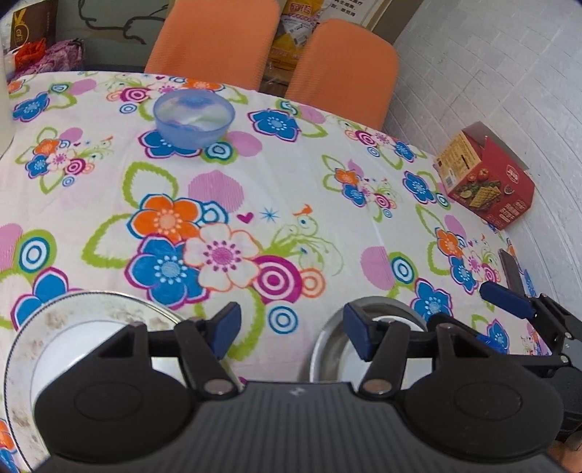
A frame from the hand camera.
How far away from the viewer does the translucent blue bowl near 193,118 sit (centimetres)?
32.2
The spot at pixel 473,432 vs the spot at pixel 425,312: is the first one farther from the camera? Reply YES or NO.
NO
Quick one: depth of the steel bowl near 327,349 (centimetres)?
18.6
If I'm looking through this camera, how far away is the red cracker box near 487,182 (centimetres)?
45.2
Hey, which is nearer the camera, the spot at pixel 214,198 or the spot at pixel 511,349?
spot at pixel 214,198
Do you think the spot at pixel 474,361 or the flowered tablecloth near 327,189 is closer to the camera?
spot at pixel 474,361
Find out if the spot at pixel 375,195 is farther than 80 cm from the camera
Reply YES or NO.
NO
